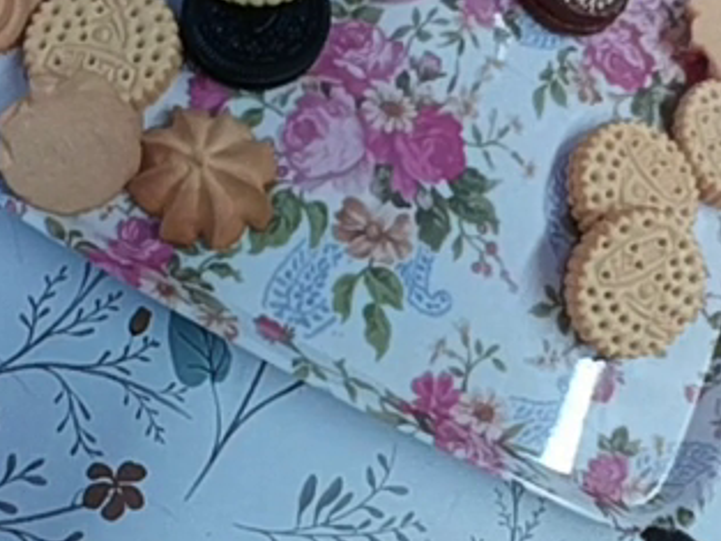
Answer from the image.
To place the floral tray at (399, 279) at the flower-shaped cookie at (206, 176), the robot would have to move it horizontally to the left in the image.
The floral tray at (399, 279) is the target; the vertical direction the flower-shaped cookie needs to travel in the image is down.
